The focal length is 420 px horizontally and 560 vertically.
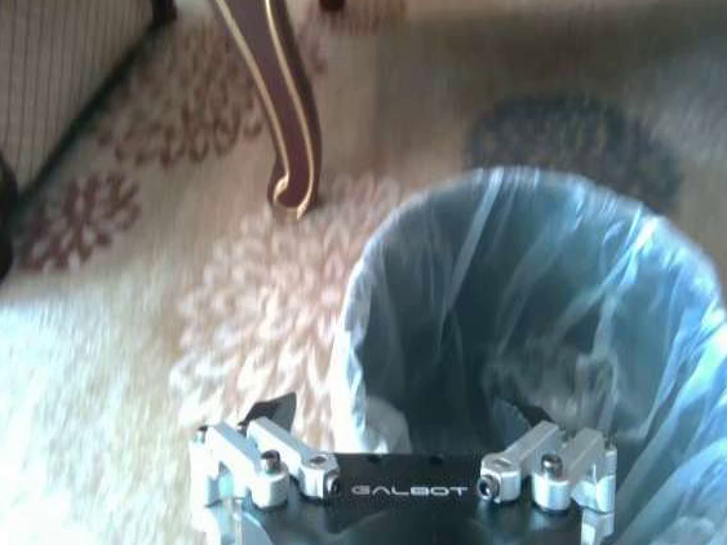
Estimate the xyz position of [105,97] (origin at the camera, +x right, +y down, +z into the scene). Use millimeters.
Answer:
(-626, -319, 1022)

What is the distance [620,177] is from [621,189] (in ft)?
0.068

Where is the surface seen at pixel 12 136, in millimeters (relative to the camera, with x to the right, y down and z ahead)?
(-608, -177, 736)

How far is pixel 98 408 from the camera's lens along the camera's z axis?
563mm

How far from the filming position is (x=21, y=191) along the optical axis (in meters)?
0.760

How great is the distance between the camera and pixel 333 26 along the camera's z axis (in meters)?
1.150

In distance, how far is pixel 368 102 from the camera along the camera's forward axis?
91.2cm

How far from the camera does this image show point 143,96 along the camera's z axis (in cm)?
100.4

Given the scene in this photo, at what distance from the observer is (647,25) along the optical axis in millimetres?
985

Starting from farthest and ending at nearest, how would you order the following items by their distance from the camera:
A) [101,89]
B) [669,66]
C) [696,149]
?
1. [101,89]
2. [669,66]
3. [696,149]

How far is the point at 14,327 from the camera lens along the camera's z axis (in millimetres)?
656

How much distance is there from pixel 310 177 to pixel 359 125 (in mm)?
209

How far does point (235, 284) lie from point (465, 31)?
76.0 cm

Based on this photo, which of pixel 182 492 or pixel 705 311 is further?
pixel 182 492

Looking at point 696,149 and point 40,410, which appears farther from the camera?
point 696,149

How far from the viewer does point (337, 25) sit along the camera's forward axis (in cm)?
115.5

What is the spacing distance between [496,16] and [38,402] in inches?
44.60

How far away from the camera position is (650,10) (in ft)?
3.374

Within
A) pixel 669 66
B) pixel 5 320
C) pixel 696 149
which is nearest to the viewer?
pixel 5 320

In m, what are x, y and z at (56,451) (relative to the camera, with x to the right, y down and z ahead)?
(-0.386, 0.168, 0.534)

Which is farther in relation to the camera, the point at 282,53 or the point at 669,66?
the point at 669,66

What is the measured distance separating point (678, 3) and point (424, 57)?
0.678 meters

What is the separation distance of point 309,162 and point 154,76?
0.612m
